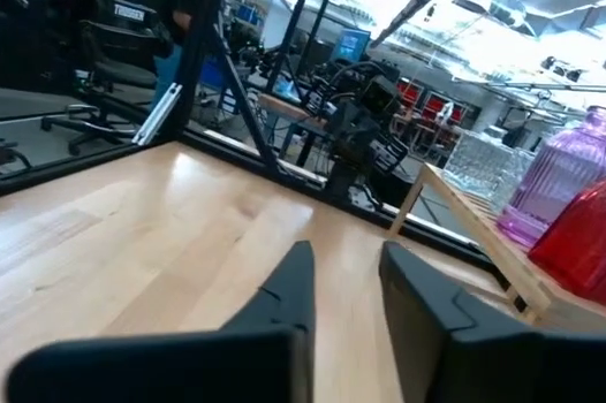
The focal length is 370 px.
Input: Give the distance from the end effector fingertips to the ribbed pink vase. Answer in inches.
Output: 12.3 in
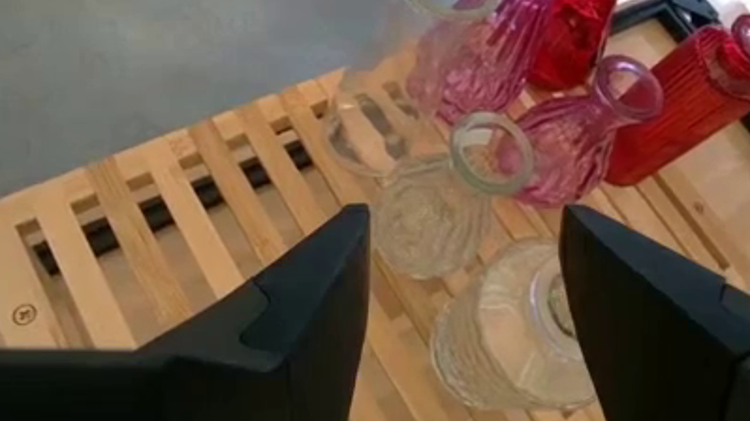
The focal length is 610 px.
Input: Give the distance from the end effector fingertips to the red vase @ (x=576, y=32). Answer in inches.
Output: 12.0 in
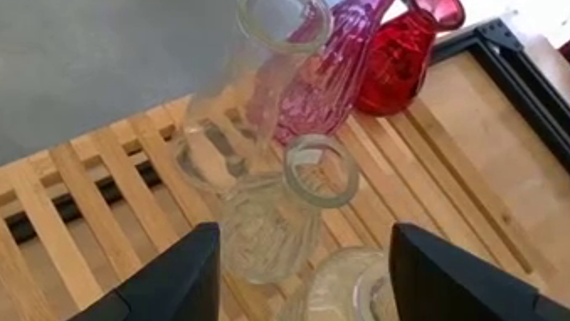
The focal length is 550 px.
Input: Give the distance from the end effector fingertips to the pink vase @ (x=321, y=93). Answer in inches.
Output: 10.3 in
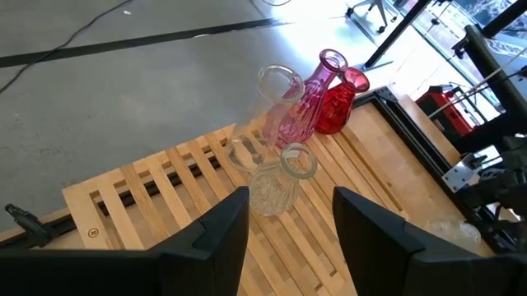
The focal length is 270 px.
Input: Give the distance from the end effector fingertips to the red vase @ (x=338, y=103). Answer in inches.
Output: 12.3 in
